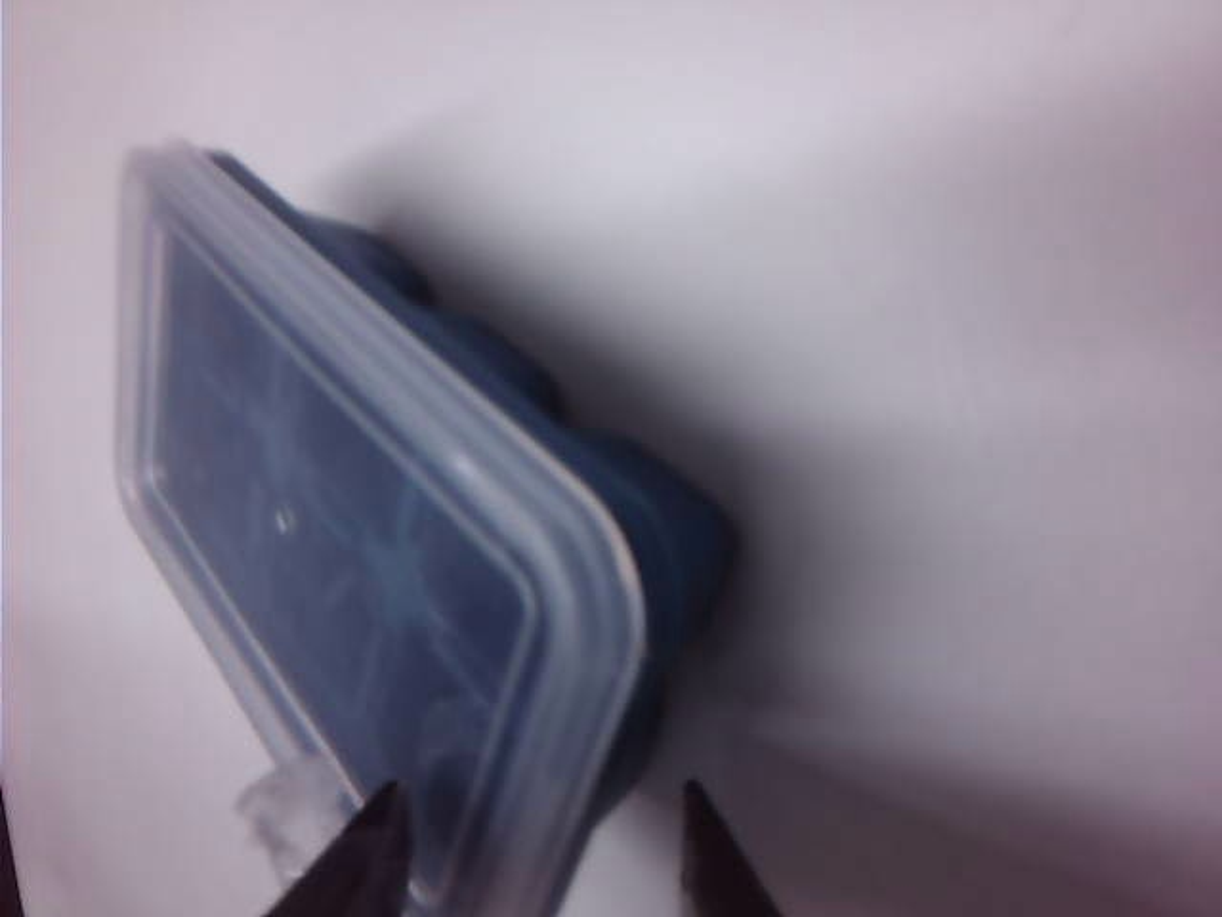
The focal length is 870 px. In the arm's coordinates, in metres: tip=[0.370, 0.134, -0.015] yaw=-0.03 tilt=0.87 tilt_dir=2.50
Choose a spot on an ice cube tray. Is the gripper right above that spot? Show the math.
Ice cube tray: pixel (650, 516)
Where the gripper would land: (544, 792)
Offset right in the image ≈ 0.005 m
Offset up in the image ≈ 0.030 m
Image right, in the arm's axes = (cos(yaw), sin(yaw)) = (cos(-0.03), sin(-0.03)) = (1.000, -0.030)
Image up, in the arm's axes = (-sin(yaw), cos(yaw)) = (0.030, 1.000)
Move = offset right * image right + offset up * image up = 0.005 * (1.000, -0.030) + 0.030 * (0.030, 1.000) = (0.006, 0.030) m
Target = tip + move = (0.370, 0.134) + (0.006, 0.030) = (0.376, 0.164) m
Distance to move = sqrt(0.006^2 + 0.030^2) = 0.031 m
Lined up (within 0.02 m)? 0.031 >= 0.02, so no
